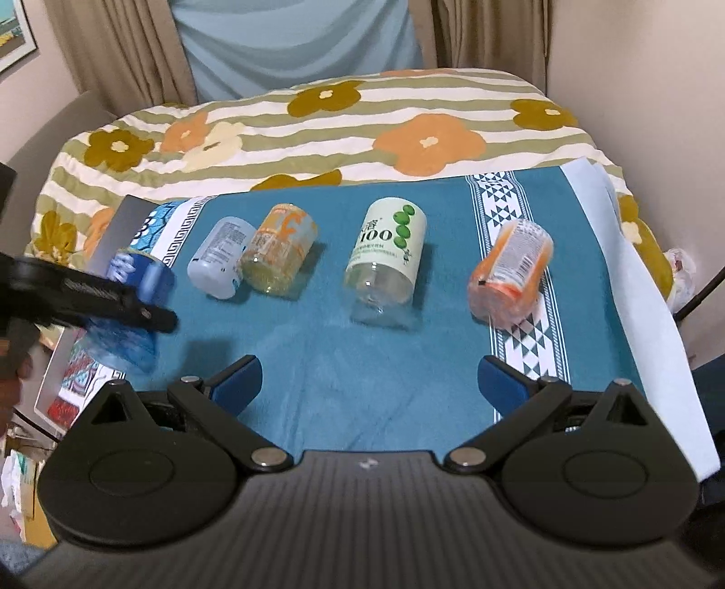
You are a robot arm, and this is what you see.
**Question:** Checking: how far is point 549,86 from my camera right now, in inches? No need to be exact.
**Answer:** 43 in

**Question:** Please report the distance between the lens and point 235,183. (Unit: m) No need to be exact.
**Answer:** 0.84 m

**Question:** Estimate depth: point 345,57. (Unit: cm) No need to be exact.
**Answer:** 132 cm

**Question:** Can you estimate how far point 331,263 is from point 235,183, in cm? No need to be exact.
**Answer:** 62 cm

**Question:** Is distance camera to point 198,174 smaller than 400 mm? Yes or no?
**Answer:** no

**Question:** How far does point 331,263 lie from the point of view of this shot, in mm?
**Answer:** 360 mm

